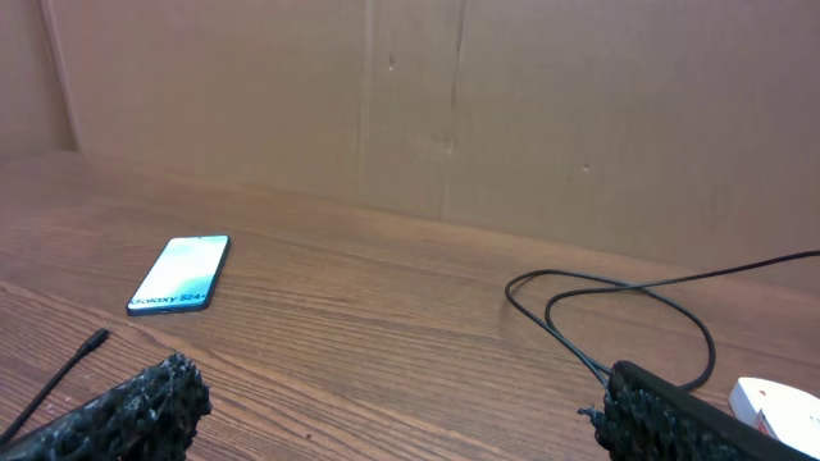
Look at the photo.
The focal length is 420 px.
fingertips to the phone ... 0.419 m.
